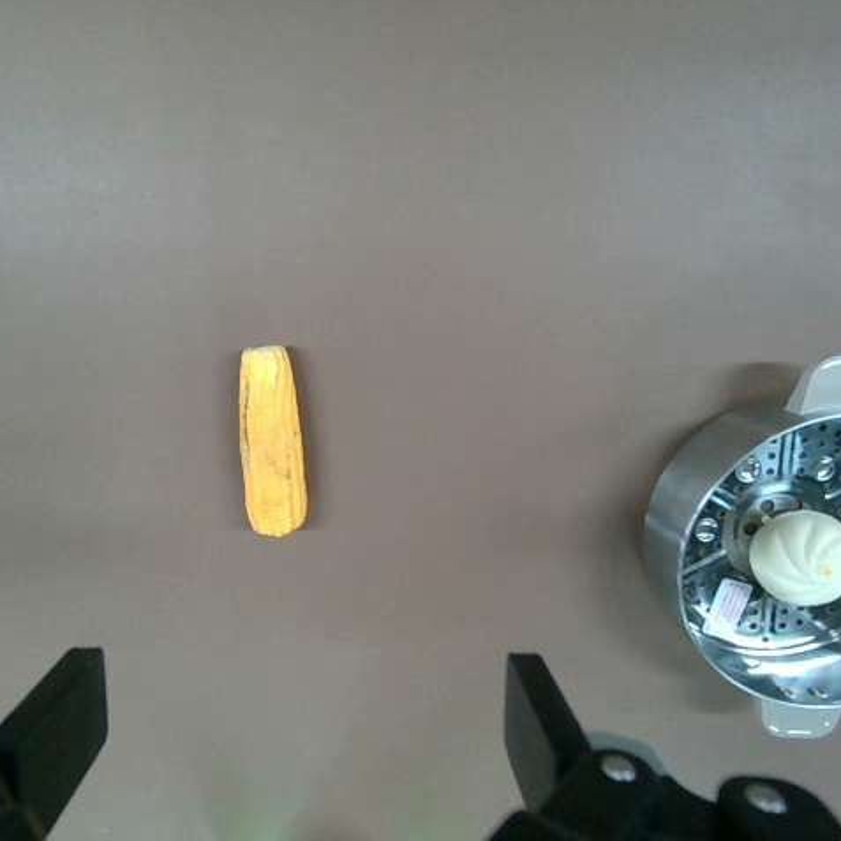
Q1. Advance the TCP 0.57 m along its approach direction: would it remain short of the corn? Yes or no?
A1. No

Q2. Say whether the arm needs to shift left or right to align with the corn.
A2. Left

